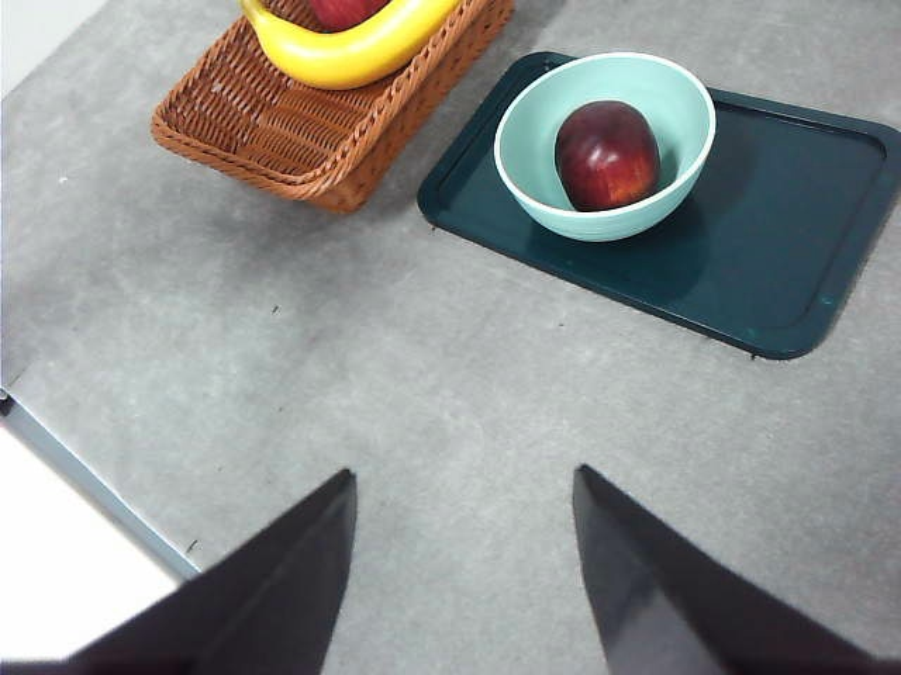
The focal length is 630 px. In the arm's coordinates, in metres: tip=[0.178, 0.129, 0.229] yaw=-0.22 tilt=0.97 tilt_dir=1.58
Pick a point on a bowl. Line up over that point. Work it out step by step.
Bowl: at (680, 106)
Where the gripper would land: (602, 633)
Error right in the image ≈ 0.080 m
Error up in the image ≈ 0.265 m
Image right, in the arm's axes = (cos(yaw), sin(yaw)) = (cos(-0.22), sin(-0.22)) = (0.976, -0.218)
Image up, in the arm's axes = (-sin(yaw), cos(yaw)) = (0.218, 0.976)
Move = error right * image right + error up * image up = 0.080 * (0.976, -0.218) + 0.265 * (0.218, 0.976) = (0.136, 0.241) m
Target = tip + move = (0.178, 0.129) + (0.136, 0.241) = (0.314, 0.370) m
Distance to move = sqrt(0.136^2 + 0.241^2) = 0.277 m
Lined up before the move (within 0.02 m)? 0.277 >= 0.02, so no
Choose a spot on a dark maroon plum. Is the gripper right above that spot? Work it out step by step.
Dark maroon plum: at (606, 156)
Where the gripper would land: (602, 633)
Error right in the image ≈ 0.036 m
Error up in the image ≈ 0.228 m
Image right, in the arm's axes = (cos(yaw), sin(yaw)) = (cos(-0.22), sin(-0.22)) = (0.976, -0.218)
Image up, in the arm's axes = (-sin(yaw), cos(yaw)) = (0.218, 0.976)
Move = error right * image right + error up * image up = 0.036 * (0.976, -0.218) + 0.228 * (0.218, 0.976) = (0.085, 0.215) m
Target = tip + move = (0.178, 0.129) + (0.085, 0.215) = (0.263, 0.344) m
Distance to move = sqrt(0.085^2 + 0.215^2) = 0.231 m
Lined up (within 0.02 m)? 0.231 >= 0.02, so no
